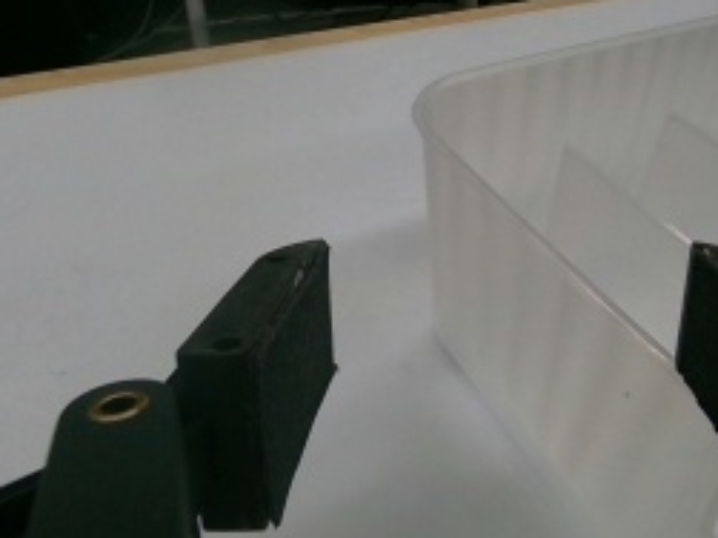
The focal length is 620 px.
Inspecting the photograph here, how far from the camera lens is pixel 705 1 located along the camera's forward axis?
1.587 ft

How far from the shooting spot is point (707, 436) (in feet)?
0.280

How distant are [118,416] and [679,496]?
10.6cm

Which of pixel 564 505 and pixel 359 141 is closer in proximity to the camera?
pixel 564 505

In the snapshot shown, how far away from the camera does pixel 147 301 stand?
9.47 inches

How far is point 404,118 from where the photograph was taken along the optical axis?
1.100ft

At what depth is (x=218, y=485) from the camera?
0.076 metres

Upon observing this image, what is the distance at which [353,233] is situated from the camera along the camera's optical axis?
266 millimetres

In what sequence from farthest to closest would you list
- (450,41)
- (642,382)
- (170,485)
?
(450,41), (642,382), (170,485)

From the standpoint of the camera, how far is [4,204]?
0.282 meters

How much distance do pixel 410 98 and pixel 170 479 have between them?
317mm

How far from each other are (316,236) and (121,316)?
0.079 metres

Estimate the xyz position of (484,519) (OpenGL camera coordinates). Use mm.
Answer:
(36, -72, -177)

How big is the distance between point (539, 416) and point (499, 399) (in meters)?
0.023

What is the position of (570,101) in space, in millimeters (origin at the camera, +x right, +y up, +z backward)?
(71, 56, -199)

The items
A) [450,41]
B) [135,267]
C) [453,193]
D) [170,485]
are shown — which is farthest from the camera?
[450,41]

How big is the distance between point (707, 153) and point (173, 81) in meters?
0.281

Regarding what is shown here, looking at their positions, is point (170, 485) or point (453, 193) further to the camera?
point (453, 193)

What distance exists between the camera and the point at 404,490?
0.184 metres

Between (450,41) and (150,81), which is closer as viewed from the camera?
(150,81)

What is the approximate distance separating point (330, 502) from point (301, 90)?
0.797 ft

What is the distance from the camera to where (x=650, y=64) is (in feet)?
0.680

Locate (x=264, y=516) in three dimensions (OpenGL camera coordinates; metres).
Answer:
(-0.011, -0.029, -0.076)
